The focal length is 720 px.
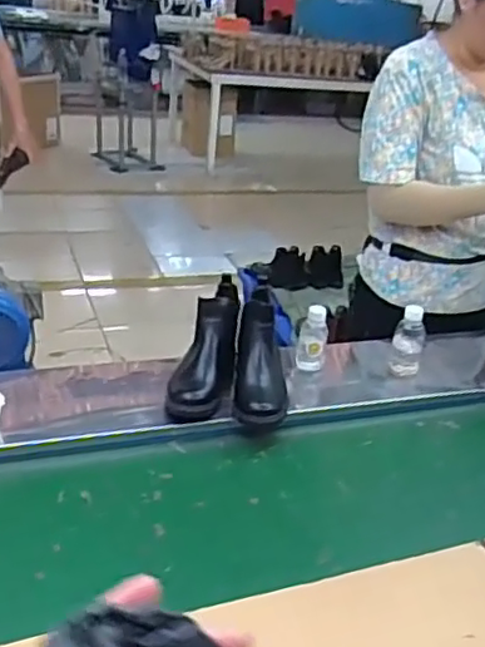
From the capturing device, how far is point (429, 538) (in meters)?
0.983

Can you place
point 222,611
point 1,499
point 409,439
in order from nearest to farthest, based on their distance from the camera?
point 222,611 < point 1,499 < point 409,439

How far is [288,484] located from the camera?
3.587 ft

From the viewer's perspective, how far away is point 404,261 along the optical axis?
153.7cm

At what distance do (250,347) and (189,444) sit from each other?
0.621 feet

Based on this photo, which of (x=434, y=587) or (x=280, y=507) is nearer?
(x=434, y=587)

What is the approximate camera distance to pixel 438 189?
140.6 centimetres

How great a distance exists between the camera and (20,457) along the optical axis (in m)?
1.059

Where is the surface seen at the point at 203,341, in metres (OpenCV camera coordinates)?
(-0.065, 0.032, 1.211)

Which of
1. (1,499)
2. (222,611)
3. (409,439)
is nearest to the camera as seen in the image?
(222,611)

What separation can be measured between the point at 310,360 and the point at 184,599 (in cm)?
58.9

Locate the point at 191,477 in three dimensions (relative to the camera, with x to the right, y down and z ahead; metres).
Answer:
(-0.078, 0.234, 1.083)

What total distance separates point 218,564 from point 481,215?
2.962ft

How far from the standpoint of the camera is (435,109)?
1436 millimetres

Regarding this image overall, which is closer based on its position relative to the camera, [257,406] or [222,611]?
[222,611]

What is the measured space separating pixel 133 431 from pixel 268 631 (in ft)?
1.411

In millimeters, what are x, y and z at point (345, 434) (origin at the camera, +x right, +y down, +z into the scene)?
(178, 192, 1234)

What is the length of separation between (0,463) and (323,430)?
52.3 cm

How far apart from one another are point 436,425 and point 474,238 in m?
0.432

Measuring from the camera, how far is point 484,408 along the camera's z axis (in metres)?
1.310

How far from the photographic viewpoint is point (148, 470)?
42.58 inches

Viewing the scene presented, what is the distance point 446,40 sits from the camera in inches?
58.17
